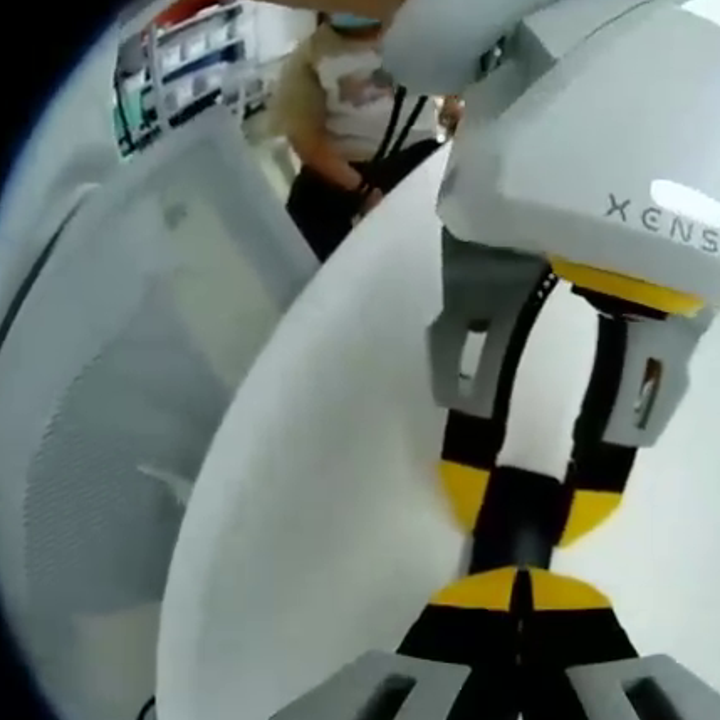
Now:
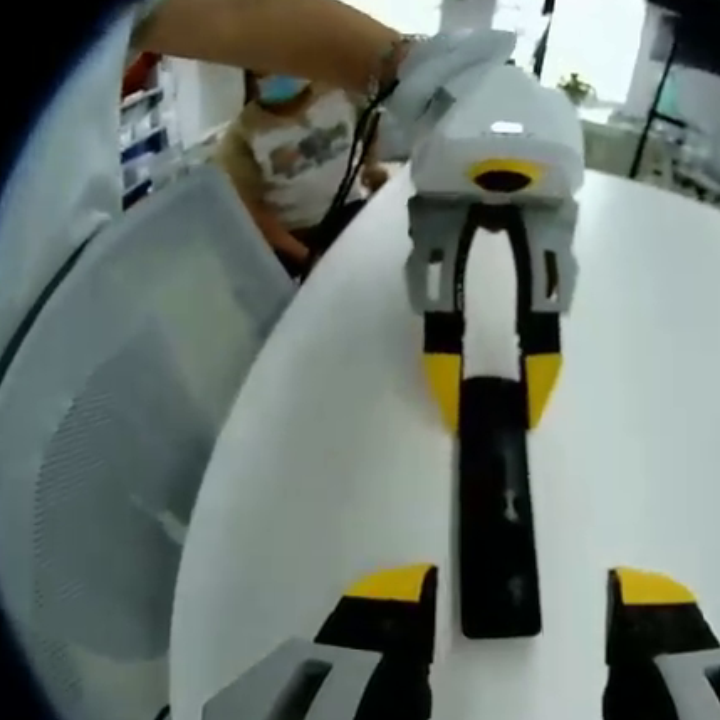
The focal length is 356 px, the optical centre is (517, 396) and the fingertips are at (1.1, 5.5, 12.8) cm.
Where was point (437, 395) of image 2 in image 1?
[451, 492]
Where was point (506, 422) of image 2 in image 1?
[533, 519]
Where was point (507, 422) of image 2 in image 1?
[535, 520]
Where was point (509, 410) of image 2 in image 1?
[541, 510]
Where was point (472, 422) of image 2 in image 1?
[492, 518]
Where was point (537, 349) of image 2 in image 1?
[595, 485]
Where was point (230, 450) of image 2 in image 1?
[227, 455]
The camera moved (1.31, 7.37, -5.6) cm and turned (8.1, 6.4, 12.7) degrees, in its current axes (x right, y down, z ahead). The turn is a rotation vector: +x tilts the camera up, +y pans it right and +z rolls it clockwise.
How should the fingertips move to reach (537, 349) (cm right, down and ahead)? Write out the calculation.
In image 1: (595, 485)
Lens distortion: small
Corrected for the turn = (595, 485) rotated by (-8.1, -6.4, -12.7) degrees = (580, 522)
Parallax in y = 522 - 349 = 173 px
Pixels from centre = 522 - 396 = 126 px
Depth = (focal length × move down - pixels from centre × move ahead) / parallax = (356 × 7.37 - 126 × (-5.6)) / 173 = (2623.72 - (-705.6)) / 173 = 3329.32 / 173 = 19.2 cm
Right of the camera = (x - centre x) × depth / focal length = (537 - 517) × 19.2 / 356 = 1.1 cm
Down from the camera = (y - centre y) × depth / focal length = (349 - 396) × 19.2 / 356 = -2.5 cm
Offset = (right, down, depth) - fingertips = (1.1, -2.5, 19.2) - (1.1, 5.5, 12.8) = (0.0, -8.0, 6.4) cm
Is that point where the fingertips would close? no
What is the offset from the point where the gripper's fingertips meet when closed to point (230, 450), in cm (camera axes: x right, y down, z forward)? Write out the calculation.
In image 1: (227, 455)
Lens distortion: too large to triangulate
Estimated depth ≈ 17.7 cm
Right of the camera ≈ -18.9 cm
Down from the camera ≈ 3.6 cm
Offset = (right, down, depth) - fingertips = (-18.9, 3.6, 17.7) - (1.1, 5.5, 12.8) = (-20.0, -1.9, 4.9) cm
Is that point where the fingertips would close? no
